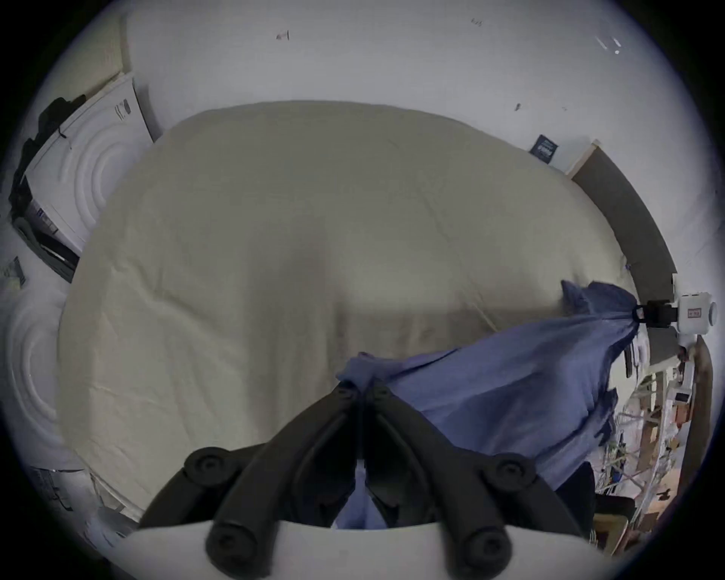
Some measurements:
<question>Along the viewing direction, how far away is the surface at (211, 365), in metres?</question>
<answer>Roughly 0.195 m.</answer>
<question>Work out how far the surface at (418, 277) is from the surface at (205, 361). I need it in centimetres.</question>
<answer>Roughly 28.6 cm.</answer>
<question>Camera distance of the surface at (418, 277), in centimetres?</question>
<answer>Roughly 27.8 cm.</answer>
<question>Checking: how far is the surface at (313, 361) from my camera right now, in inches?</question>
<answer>Roughly 8.6 in.</answer>
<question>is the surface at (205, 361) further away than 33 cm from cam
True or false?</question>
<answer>False.</answer>
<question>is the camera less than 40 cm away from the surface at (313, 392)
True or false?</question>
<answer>True.</answer>
